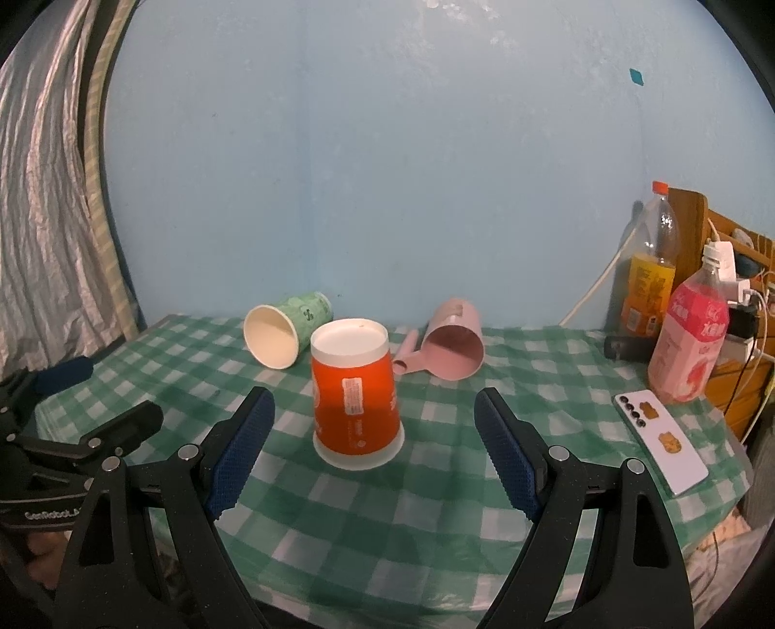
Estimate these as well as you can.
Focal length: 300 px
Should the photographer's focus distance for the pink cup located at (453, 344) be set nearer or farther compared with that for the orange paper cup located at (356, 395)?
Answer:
Farther
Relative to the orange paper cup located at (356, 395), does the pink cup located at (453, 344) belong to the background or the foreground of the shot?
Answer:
The background
